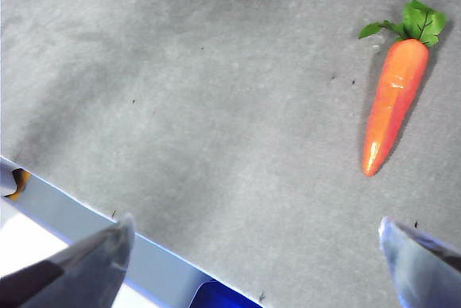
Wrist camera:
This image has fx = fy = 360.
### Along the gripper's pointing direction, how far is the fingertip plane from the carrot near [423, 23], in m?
0.273

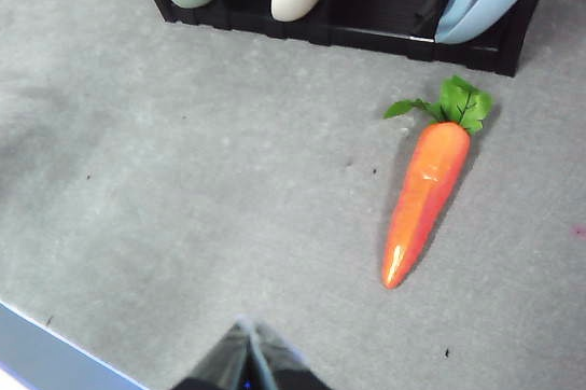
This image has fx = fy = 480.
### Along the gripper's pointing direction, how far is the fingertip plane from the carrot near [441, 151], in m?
0.263

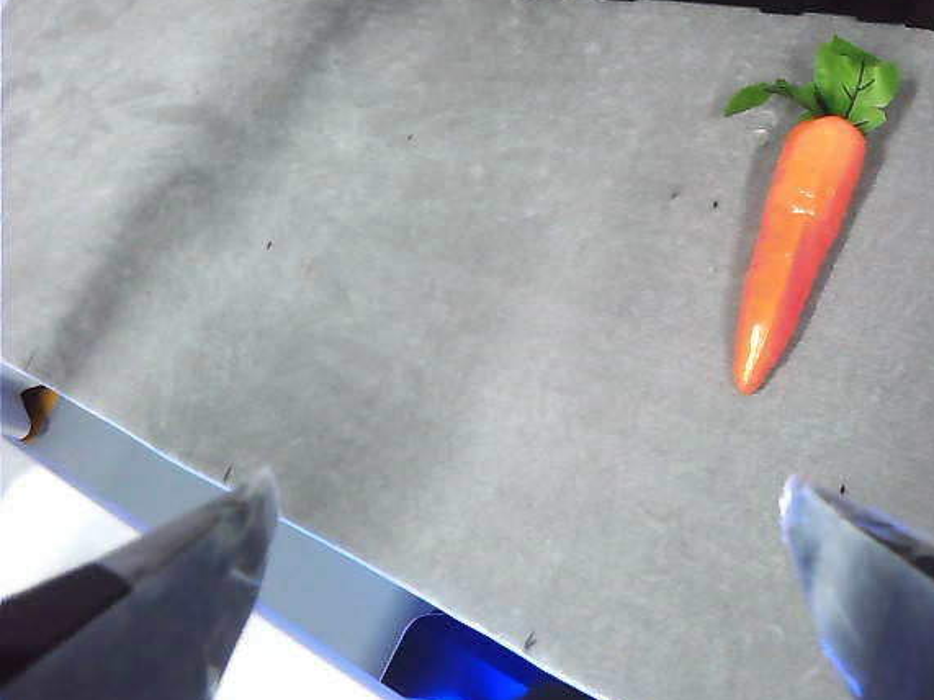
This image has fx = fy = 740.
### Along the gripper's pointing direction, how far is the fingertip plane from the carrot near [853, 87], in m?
0.280

